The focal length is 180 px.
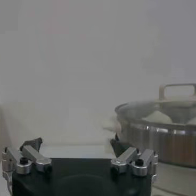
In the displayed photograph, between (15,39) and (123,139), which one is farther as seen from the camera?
(15,39)

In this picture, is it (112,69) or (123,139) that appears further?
(112,69)

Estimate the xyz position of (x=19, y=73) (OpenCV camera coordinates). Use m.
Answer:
(-0.358, -0.110, 0.751)

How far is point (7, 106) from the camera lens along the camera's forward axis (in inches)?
29.90

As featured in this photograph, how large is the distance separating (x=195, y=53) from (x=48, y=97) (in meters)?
0.625

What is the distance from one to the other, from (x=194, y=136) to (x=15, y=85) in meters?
0.704

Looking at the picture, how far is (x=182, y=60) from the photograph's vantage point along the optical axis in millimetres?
760

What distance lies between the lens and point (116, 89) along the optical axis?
777mm

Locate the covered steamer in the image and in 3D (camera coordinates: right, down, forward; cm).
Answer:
[181, 138], at (13.6, 6.7, 31.4)

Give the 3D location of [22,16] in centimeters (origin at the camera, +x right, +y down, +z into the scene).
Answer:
(-33.1, -36.2, 73.0)

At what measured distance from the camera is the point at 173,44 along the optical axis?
2.494ft

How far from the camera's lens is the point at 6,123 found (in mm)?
765

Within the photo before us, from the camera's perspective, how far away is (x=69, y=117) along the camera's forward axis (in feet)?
2.554

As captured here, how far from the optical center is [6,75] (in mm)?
748

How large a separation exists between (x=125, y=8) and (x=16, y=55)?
510 millimetres

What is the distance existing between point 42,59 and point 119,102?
384 mm

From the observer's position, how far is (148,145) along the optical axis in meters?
0.347
